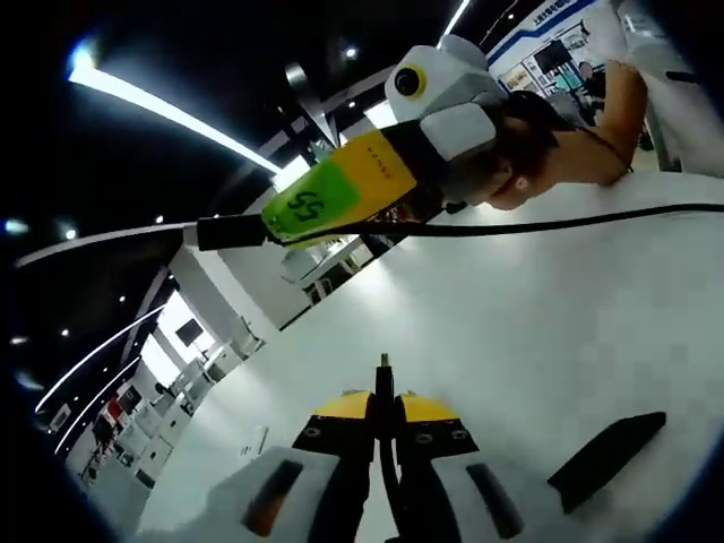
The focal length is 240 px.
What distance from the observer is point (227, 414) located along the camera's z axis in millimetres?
351

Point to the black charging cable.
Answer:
[565, 223]

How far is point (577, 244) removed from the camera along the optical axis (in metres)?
0.156

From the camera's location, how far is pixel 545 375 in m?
0.100

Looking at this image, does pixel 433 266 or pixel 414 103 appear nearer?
pixel 414 103

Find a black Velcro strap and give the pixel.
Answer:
(606,457)

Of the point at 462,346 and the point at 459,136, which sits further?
the point at 462,346

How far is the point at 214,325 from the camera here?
339.3 centimetres

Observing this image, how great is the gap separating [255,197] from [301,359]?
4.944 metres

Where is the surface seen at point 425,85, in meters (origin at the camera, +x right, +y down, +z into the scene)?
(0.030, -0.127, 0.117)

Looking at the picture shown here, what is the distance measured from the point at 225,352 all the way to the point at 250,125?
293.5 cm

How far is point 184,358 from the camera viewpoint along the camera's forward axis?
13.738 feet

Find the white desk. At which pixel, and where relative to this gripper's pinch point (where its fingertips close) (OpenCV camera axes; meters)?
(509, 328), offset (0.094, -0.015, 0.025)

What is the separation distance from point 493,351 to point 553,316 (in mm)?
48

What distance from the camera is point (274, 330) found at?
13.219 ft

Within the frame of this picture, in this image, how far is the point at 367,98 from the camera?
3.631 meters

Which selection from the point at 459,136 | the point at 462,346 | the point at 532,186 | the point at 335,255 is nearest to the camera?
the point at 459,136

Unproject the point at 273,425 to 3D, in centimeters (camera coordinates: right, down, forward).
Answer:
(-13.1, 17.9, 22.9)

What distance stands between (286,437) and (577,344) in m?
0.265

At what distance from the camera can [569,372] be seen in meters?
0.089
